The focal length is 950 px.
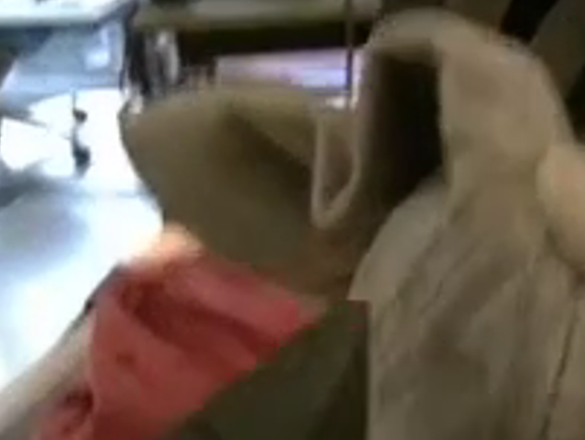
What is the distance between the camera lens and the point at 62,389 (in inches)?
17.13

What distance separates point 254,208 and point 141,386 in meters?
0.21

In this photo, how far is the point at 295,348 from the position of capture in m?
0.09

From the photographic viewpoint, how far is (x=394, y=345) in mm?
115

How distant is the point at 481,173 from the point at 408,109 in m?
0.03

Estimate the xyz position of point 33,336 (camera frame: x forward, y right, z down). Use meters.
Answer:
(2.322, -0.601, 0.272)

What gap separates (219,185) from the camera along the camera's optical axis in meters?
0.19

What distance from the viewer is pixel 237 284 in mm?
478

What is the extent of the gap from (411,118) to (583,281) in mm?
44

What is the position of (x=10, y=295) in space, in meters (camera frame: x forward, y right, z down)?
(2.498, -0.705, 0.189)

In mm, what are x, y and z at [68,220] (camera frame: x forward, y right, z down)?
(2861, -645, -3)

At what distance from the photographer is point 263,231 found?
0.19 meters

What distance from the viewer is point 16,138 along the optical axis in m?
3.31

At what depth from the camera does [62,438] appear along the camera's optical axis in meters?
0.39

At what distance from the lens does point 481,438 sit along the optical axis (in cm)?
10.3

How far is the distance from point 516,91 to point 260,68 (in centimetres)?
94.2
